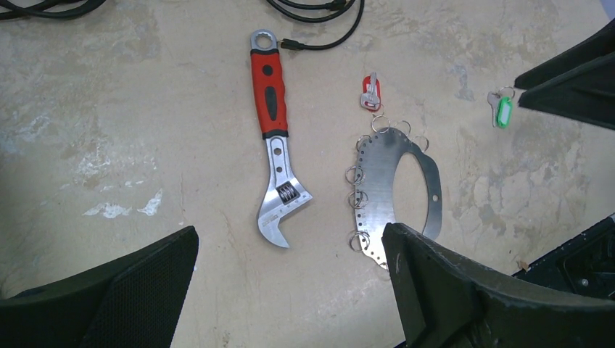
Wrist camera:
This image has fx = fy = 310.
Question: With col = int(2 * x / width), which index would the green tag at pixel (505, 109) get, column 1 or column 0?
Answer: column 1

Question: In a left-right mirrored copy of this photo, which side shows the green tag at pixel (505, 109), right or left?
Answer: left

